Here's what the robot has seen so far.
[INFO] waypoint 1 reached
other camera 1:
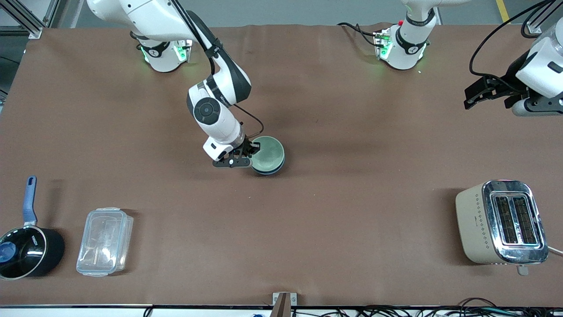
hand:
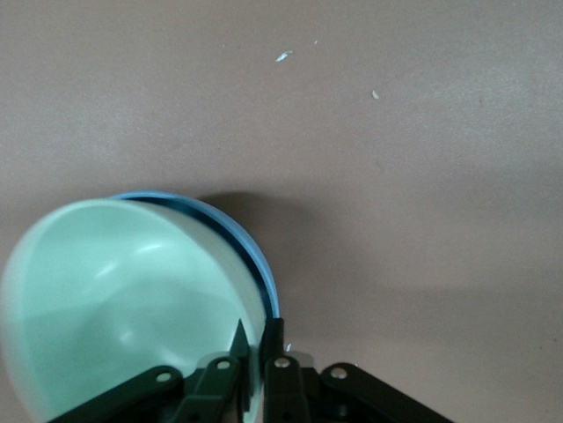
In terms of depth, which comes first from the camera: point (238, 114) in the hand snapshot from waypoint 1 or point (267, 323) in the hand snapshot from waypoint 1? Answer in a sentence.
Point (238, 114) in the hand snapshot from waypoint 1 and point (267, 323) in the hand snapshot from waypoint 1 differ in depth, and the closer of them is point (267, 323) in the hand snapshot from waypoint 1.
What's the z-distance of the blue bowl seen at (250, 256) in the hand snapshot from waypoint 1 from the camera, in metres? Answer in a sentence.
The camera sees the blue bowl seen at (250, 256) in the hand snapshot from waypoint 1 at a depth of 0.174 m.
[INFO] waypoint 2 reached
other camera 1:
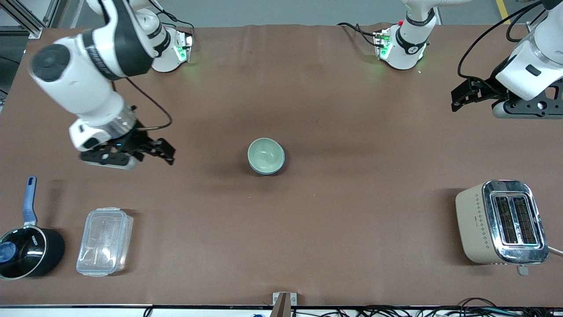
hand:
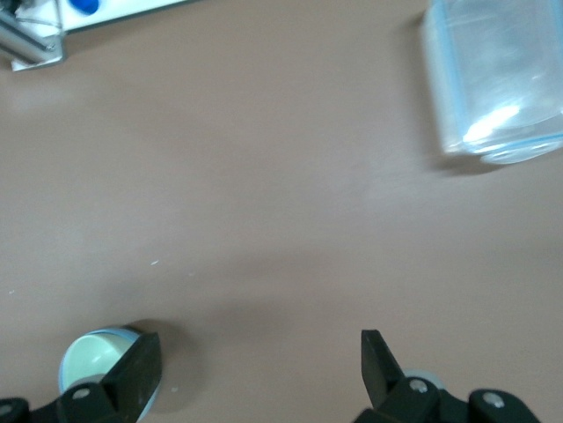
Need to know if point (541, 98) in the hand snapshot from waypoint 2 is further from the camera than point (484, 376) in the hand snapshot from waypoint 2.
No.
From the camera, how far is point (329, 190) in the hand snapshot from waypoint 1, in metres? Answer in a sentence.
Point (329, 190) in the hand snapshot from waypoint 1 appears at a camera distance of 0.207 m.
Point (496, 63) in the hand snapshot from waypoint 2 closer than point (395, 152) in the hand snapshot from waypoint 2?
Yes.
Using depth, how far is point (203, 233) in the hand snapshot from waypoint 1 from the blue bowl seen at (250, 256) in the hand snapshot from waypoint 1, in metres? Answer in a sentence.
Point (203, 233) in the hand snapshot from waypoint 1 and the blue bowl seen at (250, 256) in the hand snapshot from waypoint 1 sit about 0.029 m from each other.
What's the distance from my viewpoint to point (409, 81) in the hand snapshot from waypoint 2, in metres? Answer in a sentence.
The camera sees point (409, 81) in the hand snapshot from waypoint 2 at a depth of 0.457 m.
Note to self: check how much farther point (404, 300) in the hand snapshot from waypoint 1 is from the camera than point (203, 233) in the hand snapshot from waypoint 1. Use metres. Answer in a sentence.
The extra depth of point (404, 300) in the hand snapshot from waypoint 1 over point (203, 233) in the hand snapshot from waypoint 1 is 0.054 m.
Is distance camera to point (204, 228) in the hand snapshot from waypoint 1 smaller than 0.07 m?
No.
